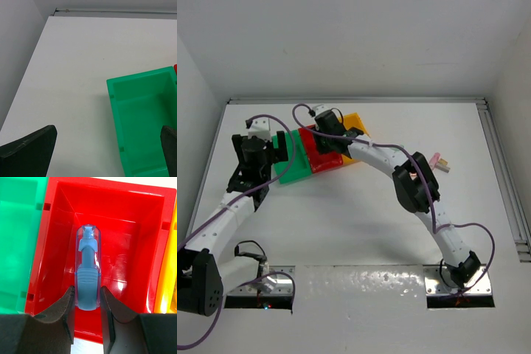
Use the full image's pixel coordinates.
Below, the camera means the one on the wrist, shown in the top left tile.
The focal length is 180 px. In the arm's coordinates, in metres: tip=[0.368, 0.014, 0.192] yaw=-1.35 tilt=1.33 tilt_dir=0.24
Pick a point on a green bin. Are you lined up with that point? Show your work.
Green bin: pixel (144, 129)
Where the gripper would land if lowered straight down: (119, 155)
Error right in the image: about 0.044 m
Error up in the image: about 0.062 m
Image right, in the arm's axes = (cos(yaw), sin(yaw)) = (cos(-1.35), sin(-1.35)) = (0.219, -0.976)
Image up, in the arm's axes = (-sin(yaw), cos(yaw)) = (0.976, 0.219)
Move = error right * image right + error up * image up = 0.044 * (0.219, -0.976) + 0.062 * (0.976, 0.219) = (0.070, -0.029) m
Goal = tip + move = (0.368, 0.014) + (0.070, -0.029) = (0.438, -0.015) m
Distance to move = sqrt(0.070^2 + (-0.029)^2) = 0.076 m
Lined up (within 0.02 m)? 0.076 >= 0.02, so no
